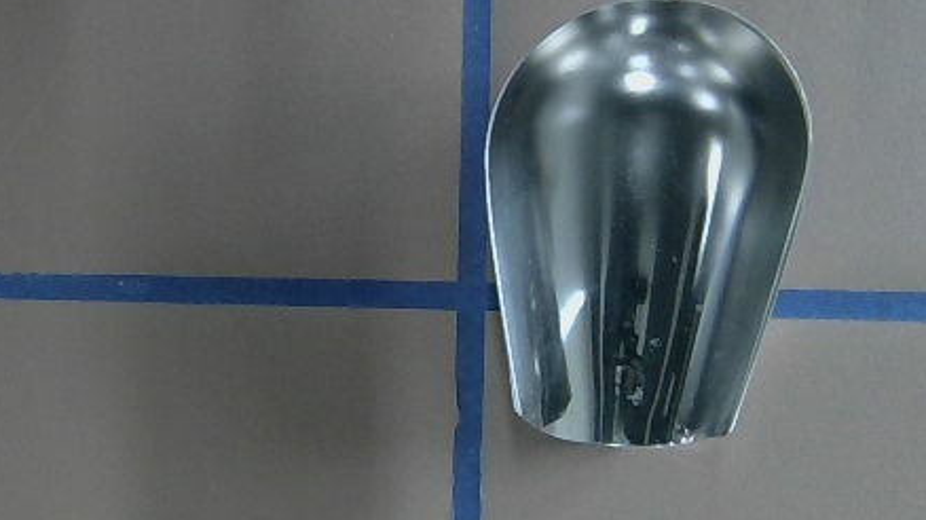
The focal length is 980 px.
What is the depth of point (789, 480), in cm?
33.3
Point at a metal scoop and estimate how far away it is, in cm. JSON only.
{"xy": [647, 220], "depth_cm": 31.4}
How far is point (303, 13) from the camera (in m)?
0.357
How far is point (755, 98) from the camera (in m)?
0.298
